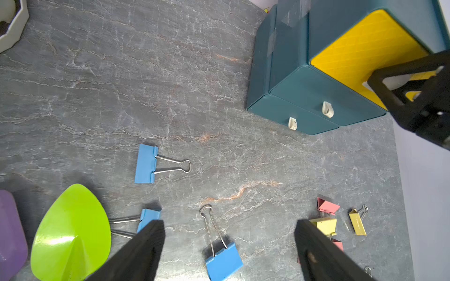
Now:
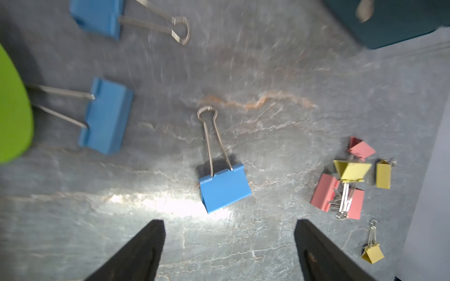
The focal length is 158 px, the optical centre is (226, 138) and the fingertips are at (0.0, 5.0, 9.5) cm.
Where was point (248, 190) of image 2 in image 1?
[240, 262]
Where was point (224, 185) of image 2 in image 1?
[223, 262]
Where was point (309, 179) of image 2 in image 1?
[291, 241]
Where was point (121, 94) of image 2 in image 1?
[155, 215]
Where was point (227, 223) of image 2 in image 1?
out of view
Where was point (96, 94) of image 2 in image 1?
[143, 218]
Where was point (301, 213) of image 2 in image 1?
[291, 273]
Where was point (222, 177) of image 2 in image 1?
[221, 256]
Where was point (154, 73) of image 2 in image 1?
[173, 194]
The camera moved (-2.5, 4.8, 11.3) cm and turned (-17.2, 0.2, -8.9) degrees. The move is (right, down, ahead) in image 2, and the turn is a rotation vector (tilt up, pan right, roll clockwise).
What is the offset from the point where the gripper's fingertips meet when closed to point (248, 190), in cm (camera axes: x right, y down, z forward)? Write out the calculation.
In image 1: (240, 262)
Lens distortion: small, but non-square pixels can throw off triangulation
Depth by eye ≈ 17.2 cm
Right of the camera ≈ 2.4 cm
Down from the camera ≈ 5.3 cm
Offset = (right, down, depth) - fingertips = (2.4, 5.3, 17.2) - (0.0, 5.0, 9.5) = (2.4, 0.3, 7.7) cm
Between the fingers? no
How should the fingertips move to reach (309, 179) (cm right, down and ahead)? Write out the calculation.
In image 1: (291, 241)
Lens distortion: small
With the camera's turn undone = (291, 241) rotated by (17.2, -0.2, 8.9) degrees = (271, 190)
Disparity in x = 271 - 309 = -38 px
Pixels from centre = 271 - 226 = 45 px
Depth = (focal length · move right - pixels from centre · move ahead) / disparity = (158 · (-2.5) - 45 · 11.3) / (-38) = (-395 - 508.5) / (-38) = -903.5 / (-38) = 23.8 cm
Right of the camera ≈ 12.4 cm
Down from the camera ≈ 5.8 cm
Offset = (right, down, depth) - fingertips = (12.4, 5.8, 23.8) - (0.0, 5.0, 9.5) = (12.4, 0.8, 14.3) cm
Between the fingers? no
